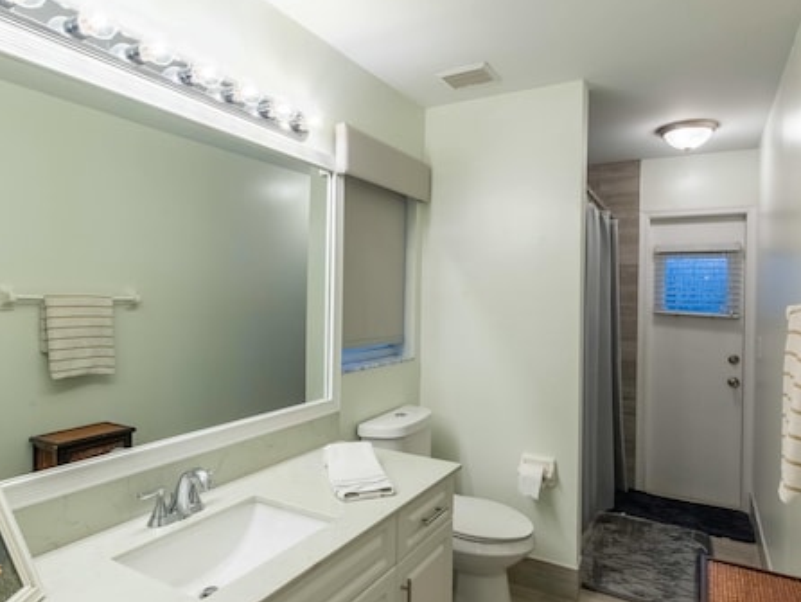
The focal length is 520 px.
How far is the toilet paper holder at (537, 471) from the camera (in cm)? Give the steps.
Endpoints: (516, 470), (557, 470)
Real span ~ 19.4 cm
Span in the image = 557 - 516 = 41 px
Depth = focal length * real span / span in the image = 520 * 19.4 / 41 = 246.0 cm
